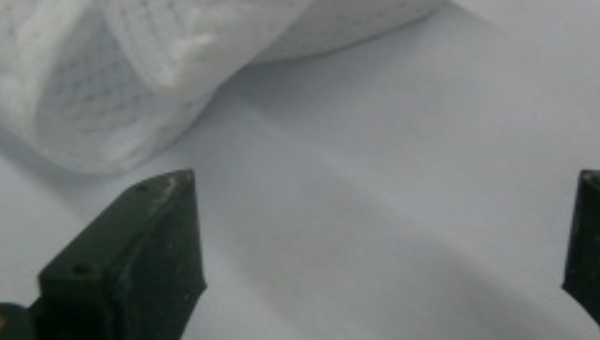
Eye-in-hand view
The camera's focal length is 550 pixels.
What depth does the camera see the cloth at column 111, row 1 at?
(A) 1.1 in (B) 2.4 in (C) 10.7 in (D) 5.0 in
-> D
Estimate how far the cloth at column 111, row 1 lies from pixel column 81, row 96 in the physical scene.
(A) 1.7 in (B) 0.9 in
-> A
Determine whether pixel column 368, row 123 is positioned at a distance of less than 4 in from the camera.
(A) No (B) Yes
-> A
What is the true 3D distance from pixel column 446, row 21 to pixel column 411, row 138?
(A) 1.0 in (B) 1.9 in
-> B
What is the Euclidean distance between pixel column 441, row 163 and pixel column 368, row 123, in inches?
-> 1.0 in
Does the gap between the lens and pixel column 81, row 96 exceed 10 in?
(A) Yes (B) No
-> B
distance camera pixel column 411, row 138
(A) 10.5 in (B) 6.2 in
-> B
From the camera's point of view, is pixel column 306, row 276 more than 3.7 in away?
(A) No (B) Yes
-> B
